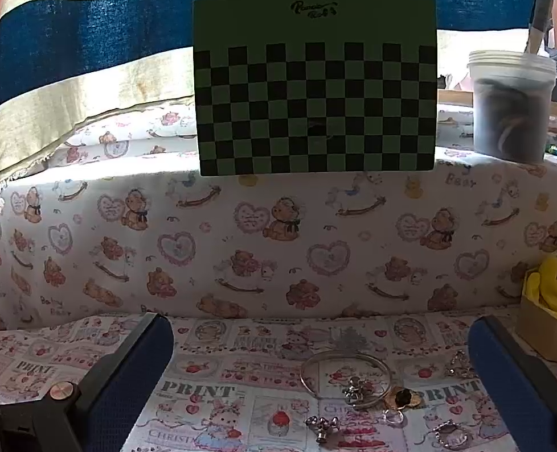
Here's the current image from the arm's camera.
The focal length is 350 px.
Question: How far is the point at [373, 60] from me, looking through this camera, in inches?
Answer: around 8.2 inches

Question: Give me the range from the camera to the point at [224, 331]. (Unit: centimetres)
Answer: around 29.5 centimetres

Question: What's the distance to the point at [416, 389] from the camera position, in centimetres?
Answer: around 21.2 centimetres

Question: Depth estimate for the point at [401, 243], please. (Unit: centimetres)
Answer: around 27.9 centimetres

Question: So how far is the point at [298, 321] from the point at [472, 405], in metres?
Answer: around 0.165 metres

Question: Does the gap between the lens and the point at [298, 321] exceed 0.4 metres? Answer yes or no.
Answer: no

